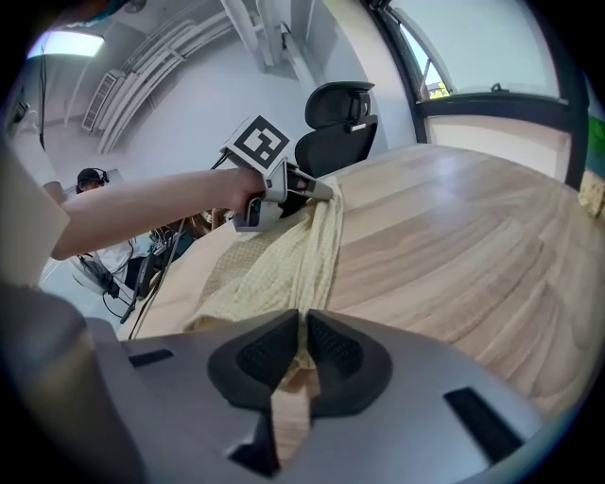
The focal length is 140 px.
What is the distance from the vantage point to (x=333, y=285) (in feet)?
0.443

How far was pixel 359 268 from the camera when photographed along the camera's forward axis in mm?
135

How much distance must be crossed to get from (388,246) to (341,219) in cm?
8.8

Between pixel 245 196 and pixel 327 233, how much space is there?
0.132 meters

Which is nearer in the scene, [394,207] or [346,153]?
[394,207]

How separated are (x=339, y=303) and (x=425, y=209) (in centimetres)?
16.7

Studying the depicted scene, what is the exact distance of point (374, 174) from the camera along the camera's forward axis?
0.317 m

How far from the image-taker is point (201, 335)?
54 millimetres

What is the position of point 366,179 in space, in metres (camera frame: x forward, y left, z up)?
(0.312, -0.153, 0.146)

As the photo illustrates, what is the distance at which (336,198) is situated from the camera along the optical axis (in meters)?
0.265

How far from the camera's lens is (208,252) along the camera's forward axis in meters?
0.380

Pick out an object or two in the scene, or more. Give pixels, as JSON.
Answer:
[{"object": "bench", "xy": [472, 246]}, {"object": "pants", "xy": [298, 246]}]

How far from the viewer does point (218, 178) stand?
0.166 metres

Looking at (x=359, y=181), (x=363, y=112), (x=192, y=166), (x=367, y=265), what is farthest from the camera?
(x=192, y=166)

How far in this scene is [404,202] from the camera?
0.604 ft

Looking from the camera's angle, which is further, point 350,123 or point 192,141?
point 192,141

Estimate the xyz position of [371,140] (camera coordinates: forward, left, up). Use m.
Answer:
(0.629, -0.366, 0.532)

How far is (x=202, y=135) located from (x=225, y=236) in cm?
192.1
